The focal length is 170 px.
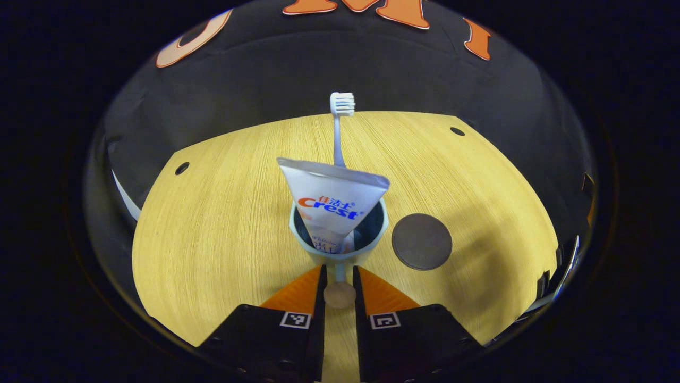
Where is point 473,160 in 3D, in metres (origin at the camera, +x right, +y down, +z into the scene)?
(0.355, -0.098, 0.335)

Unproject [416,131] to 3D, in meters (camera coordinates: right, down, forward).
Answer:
(0.218, -0.202, 0.416)

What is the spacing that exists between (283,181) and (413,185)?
0.236 m

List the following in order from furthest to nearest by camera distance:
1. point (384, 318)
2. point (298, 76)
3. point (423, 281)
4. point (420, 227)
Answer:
point (298, 76) → point (420, 227) → point (423, 281) → point (384, 318)

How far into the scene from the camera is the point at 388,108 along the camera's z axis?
0.476 metres

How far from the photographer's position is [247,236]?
8.66 inches

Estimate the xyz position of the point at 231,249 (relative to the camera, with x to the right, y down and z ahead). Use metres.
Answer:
(-0.163, 0.096, 0.202)

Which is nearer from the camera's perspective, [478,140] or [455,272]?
[455,272]

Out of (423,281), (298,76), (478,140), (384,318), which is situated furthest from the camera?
(478,140)

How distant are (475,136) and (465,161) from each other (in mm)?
252

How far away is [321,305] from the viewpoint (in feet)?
0.275

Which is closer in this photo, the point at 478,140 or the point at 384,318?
the point at 384,318

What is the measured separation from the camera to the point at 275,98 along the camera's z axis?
368 millimetres

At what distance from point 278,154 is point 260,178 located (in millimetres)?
86

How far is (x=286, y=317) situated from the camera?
6.2cm

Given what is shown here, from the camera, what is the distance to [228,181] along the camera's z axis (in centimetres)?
29.8

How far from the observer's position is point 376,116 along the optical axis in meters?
0.469

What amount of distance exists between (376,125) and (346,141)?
0.420 ft

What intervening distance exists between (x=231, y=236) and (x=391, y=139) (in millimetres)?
409

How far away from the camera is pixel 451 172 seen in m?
0.305

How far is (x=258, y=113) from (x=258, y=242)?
0.404 m

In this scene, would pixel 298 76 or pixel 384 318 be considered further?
pixel 298 76

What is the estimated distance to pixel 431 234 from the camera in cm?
21.5
